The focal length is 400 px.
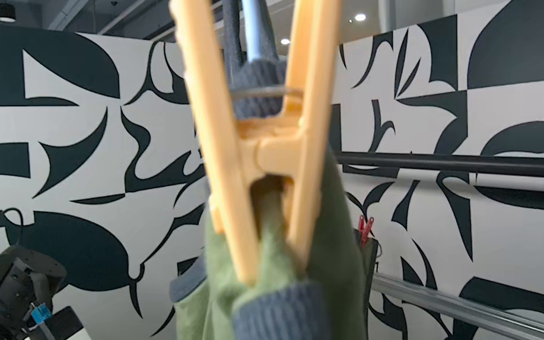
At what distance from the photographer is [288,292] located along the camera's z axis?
0.205ft

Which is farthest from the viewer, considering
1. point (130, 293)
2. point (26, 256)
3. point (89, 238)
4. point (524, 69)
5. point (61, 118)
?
point (130, 293)

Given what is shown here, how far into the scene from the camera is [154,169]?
877 millimetres

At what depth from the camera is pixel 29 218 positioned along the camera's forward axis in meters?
0.751

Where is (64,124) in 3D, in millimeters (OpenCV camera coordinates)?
(-388, -82, 768)

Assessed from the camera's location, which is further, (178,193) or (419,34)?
(178,193)

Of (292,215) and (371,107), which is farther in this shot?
(371,107)

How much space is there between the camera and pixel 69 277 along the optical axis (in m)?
0.800

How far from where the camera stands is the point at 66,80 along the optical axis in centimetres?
76.2

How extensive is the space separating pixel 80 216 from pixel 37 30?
0.328m

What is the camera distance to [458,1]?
0.783 metres

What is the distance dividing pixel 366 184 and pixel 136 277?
1.781 ft

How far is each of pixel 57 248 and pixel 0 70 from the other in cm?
31.2

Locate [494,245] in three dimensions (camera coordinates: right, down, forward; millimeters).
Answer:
(406, 127, 711)

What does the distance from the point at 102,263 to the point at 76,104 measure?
0.298 metres

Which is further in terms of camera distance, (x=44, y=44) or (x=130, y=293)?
(x=130, y=293)

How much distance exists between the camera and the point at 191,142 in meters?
0.918

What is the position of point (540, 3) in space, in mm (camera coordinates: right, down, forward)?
(426, -246, 597)

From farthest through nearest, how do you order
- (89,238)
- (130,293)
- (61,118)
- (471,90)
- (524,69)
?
1. (130,293)
2. (89,238)
3. (61,118)
4. (471,90)
5. (524,69)

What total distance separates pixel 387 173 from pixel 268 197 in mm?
855

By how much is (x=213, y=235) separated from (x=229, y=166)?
0.014 meters

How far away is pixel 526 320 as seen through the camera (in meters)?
0.675

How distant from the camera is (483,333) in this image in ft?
2.475
